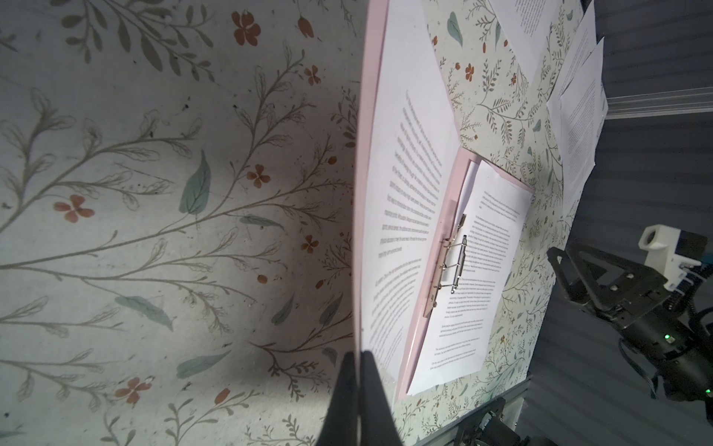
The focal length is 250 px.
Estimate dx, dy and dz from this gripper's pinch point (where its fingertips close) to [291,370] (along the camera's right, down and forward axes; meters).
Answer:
(-0.055, 0.067, 0.121)

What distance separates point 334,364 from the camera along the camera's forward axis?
24.5 centimetres

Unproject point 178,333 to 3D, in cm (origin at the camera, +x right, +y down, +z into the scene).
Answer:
(-11.1, 6.4, 15.6)

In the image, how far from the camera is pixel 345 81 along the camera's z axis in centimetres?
18.9

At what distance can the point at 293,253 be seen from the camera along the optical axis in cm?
19.3

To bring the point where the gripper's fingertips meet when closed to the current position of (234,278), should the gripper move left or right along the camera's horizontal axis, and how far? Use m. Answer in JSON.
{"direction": "left", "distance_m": 0.082}

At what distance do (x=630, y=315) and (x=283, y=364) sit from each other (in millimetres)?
401

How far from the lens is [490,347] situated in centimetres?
48.3

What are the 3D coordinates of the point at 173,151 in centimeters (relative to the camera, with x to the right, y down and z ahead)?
(-9.8, -3.6, 13.4)

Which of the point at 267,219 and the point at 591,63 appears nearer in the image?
the point at 267,219

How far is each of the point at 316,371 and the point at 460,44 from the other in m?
0.34

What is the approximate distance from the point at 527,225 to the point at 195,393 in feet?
1.76

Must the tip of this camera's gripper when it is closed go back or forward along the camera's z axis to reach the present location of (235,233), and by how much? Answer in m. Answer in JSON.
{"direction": "forward", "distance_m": 0.071}

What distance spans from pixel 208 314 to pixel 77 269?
6.7cm

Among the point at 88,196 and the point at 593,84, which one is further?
the point at 593,84

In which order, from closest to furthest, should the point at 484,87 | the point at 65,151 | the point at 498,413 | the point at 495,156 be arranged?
1. the point at 65,151
2. the point at 484,87
3. the point at 495,156
4. the point at 498,413

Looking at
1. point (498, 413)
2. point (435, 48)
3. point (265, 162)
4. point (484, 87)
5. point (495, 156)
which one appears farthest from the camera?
point (498, 413)

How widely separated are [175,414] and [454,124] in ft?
1.11

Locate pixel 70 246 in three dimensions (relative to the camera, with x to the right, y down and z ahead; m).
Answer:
(-0.135, 0.010, 0.118)

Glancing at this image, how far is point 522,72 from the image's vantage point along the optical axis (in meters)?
0.35

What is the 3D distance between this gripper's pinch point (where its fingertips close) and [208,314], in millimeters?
120

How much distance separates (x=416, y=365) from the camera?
330mm

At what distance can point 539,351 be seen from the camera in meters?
0.72

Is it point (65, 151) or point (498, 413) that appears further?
point (498, 413)

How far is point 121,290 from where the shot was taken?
133mm

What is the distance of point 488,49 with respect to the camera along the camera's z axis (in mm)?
289

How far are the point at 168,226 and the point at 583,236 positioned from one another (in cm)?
91.6
